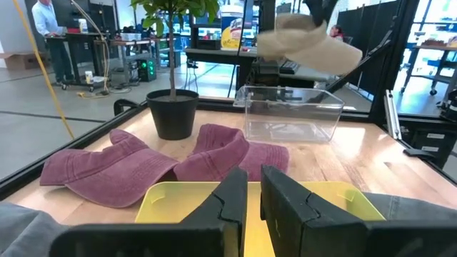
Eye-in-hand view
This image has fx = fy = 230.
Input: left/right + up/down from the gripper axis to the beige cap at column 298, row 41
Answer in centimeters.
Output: It's 12 cm right and 7 cm up.
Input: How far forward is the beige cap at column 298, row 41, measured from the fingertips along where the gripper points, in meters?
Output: Something like 0.37 m.
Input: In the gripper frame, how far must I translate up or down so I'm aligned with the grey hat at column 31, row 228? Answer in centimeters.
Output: It's 11 cm down in the gripper's frame.
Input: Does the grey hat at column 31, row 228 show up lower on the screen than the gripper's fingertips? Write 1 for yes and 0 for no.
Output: 1.
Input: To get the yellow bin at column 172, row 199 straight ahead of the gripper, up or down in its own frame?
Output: It's down in the gripper's frame.
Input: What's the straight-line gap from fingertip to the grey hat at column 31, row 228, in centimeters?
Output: 25 cm from the fingertips.
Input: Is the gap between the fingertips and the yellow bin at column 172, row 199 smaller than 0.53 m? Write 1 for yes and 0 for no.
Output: 1
